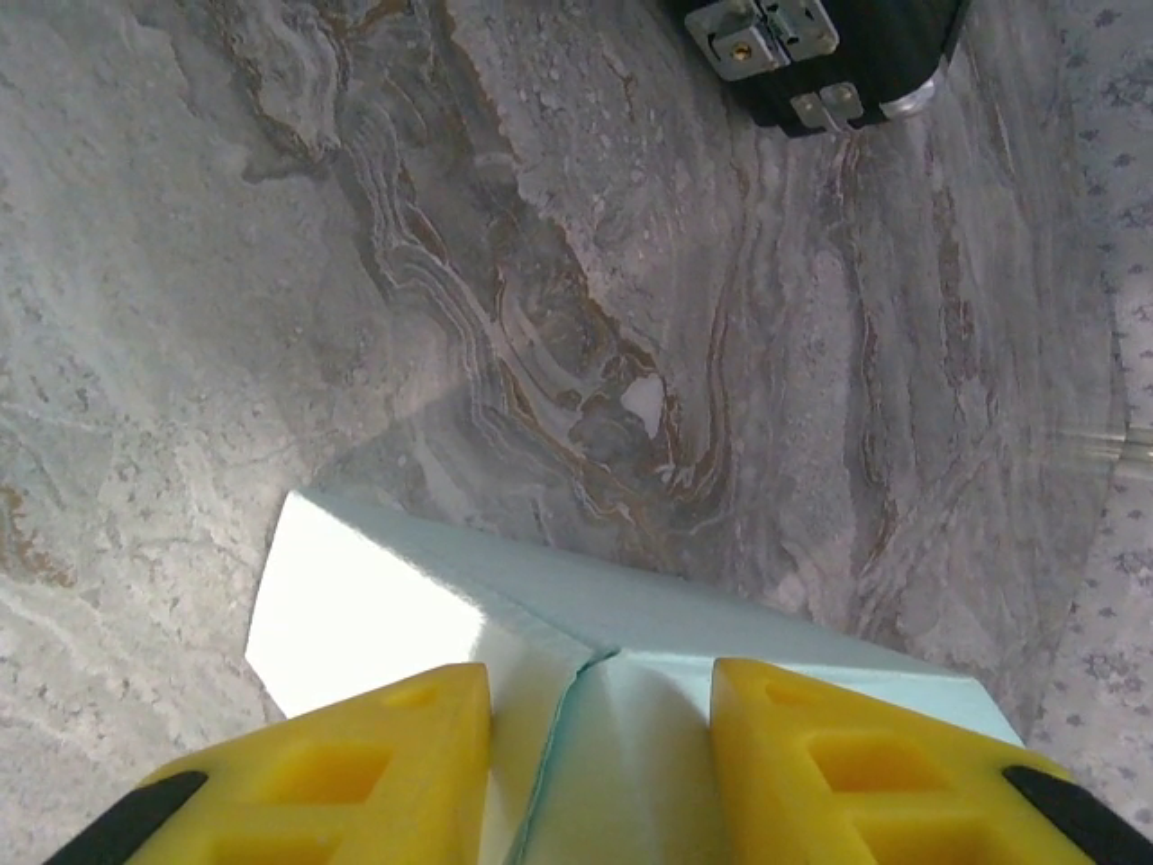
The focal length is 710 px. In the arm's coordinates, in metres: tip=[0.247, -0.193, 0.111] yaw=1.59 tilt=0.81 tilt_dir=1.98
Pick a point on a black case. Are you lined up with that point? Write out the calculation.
Black case: at (815, 67)
Going straight down, the gripper lands at: (595, 699)
Gap right in the image ≈ 0.145 m
Gap up in the image ≈ 0.122 m
Image right, in the arm's axes = (cos(yaw), sin(yaw)) = (cos(1.59), sin(1.59)) = (-0.019, 1.000)
Image up, in the arm's axes = (-sin(yaw), cos(yaw)) = (-1.000, -0.019)
Move = gap right · image right + gap up · image up = 0.145 · (-0.019, 1.000) + 0.122 · (-1.000, -0.019) = (-0.125, 0.143) m
Goal = tip + move = (0.247, -0.193) + (-0.125, 0.143) = (0.122, -0.050) m
Distance to move = √((-0.125)² + 0.143²) = 0.190 m
Lined up (within 0.02 m)? 0.190 ≥ 0.02, so no
